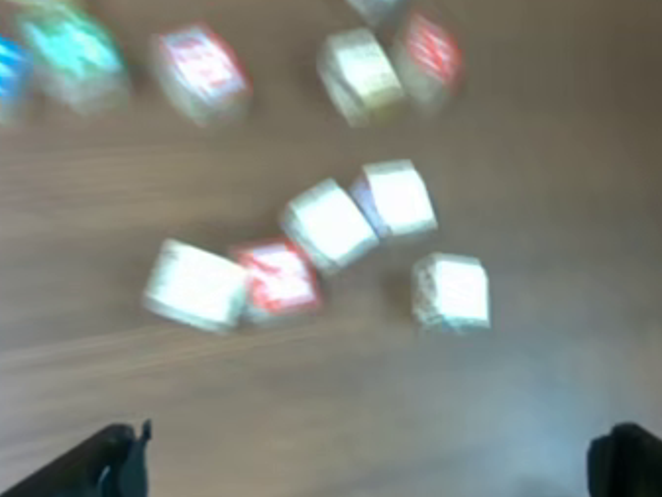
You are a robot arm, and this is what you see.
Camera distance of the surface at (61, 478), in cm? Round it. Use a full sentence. Along the camera's viewing axis, the surface at (61, 478) is 8 cm out.
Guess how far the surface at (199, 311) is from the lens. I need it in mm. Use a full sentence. Relative to the camera, the surface at (199, 311) sits at a depth of 302 mm.
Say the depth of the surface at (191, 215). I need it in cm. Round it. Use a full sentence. The surface at (191, 215) has a depth from the camera of 35 cm.
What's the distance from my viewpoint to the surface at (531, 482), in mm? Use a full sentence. From the lens, the surface at (531, 482) is about 354 mm away.
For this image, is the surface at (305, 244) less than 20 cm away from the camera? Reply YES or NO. NO
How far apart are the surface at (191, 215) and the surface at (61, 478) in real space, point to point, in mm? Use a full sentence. The actual distance between the surface at (191, 215) and the surface at (61, 478) is close to 275 mm.
